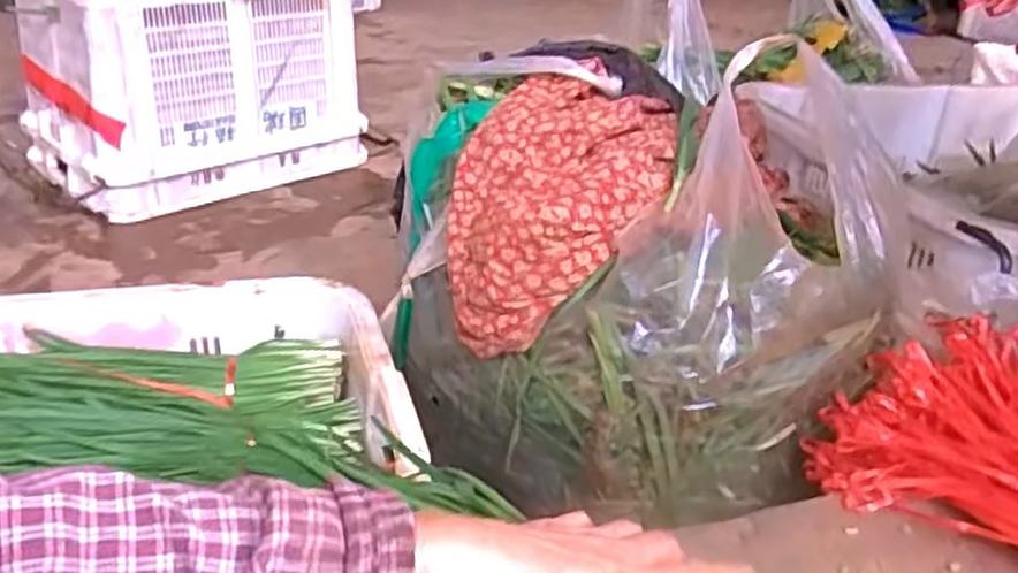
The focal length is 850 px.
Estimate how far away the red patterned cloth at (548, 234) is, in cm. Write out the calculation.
Endpoints: (666, 103), (458, 338)
Real size: about 28.5 cm
Size in pixels = sqrt((666 - 458)^2 + (338 - 103)^2) = 314 px
Distance from the camera = focal length * real size / size in pixels = 850 * 28.5 / 314 = 77.1 cm
